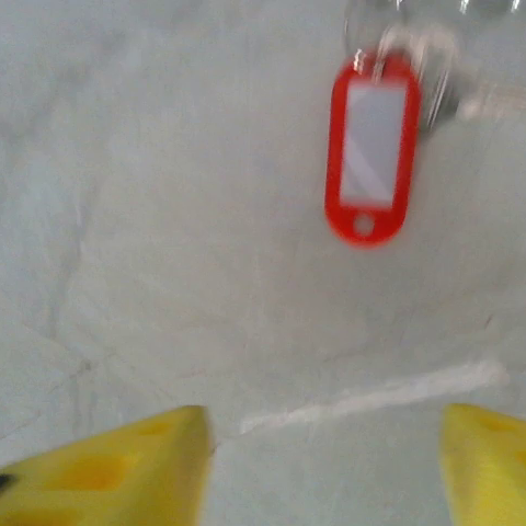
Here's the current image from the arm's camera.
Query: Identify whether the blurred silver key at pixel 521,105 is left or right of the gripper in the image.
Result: right
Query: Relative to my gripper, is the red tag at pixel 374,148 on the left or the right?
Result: right
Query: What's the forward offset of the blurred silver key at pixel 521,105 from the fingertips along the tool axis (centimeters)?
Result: 4.1 centimeters
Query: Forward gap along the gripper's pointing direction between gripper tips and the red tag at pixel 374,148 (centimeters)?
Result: 4.6 centimeters
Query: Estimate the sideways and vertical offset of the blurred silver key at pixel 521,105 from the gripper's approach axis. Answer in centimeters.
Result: right: 4.7 centimeters; up: 6.1 centimeters
